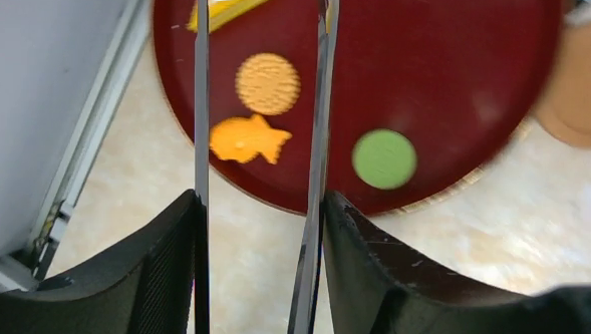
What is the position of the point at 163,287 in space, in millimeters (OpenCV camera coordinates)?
(-27, 24, 86)

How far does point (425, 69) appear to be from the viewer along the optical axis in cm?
33.3

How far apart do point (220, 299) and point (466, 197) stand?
0.724ft

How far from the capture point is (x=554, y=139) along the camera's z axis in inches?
13.03

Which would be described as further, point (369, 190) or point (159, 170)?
point (159, 170)

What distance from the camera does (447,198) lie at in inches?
13.63

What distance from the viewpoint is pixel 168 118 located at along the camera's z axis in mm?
370

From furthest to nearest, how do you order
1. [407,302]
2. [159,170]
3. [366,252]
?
[159,170]
[366,252]
[407,302]

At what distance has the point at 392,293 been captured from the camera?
7.2cm

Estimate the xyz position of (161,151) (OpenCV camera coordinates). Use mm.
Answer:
(-119, -13, 374)

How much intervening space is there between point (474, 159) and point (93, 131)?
0.35 meters

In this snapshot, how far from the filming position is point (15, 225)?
42.7 centimetres

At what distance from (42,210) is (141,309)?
45.4 centimetres

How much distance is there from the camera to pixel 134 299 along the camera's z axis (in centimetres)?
6.6

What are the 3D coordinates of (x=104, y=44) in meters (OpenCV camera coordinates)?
(-0.190, -0.122, 0.412)

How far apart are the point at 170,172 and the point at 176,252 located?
28.9 centimetres

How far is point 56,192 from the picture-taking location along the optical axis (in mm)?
441

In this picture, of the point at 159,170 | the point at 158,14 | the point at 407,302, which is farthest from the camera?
the point at 159,170

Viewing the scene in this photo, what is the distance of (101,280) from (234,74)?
0.30 m

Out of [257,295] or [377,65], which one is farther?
[257,295]

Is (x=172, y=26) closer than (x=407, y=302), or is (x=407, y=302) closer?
(x=407, y=302)

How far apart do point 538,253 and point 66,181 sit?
434 mm

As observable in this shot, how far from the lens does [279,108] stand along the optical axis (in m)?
0.34
